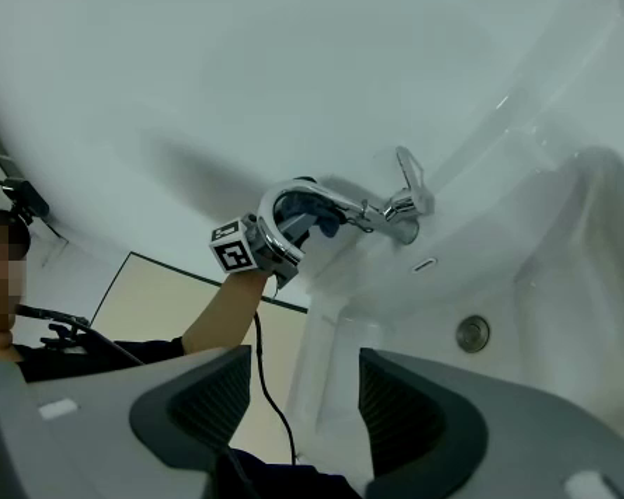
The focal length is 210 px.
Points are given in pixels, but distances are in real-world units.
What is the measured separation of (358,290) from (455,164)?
354 mm

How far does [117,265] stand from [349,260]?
1.555m

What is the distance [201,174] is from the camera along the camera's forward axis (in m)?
0.448

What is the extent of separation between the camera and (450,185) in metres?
0.302

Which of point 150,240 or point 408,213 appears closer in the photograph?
point 408,213

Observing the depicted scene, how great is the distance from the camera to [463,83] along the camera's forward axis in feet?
0.646

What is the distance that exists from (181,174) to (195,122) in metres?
0.172

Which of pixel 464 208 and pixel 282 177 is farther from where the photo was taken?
pixel 282 177

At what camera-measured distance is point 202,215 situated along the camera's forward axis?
58.7cm

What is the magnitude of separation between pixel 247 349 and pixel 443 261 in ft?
1.101

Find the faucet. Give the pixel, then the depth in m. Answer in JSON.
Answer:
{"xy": [352, 209], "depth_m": 0.342}

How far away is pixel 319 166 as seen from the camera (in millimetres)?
369

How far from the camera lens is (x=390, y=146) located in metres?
0.305

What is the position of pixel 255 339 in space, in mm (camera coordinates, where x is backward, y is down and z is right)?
(-920, 420, -258)

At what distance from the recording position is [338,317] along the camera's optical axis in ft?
1.910

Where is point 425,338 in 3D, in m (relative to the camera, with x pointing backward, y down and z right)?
(-0.386, 0.182, 0.231)

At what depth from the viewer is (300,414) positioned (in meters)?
0.496
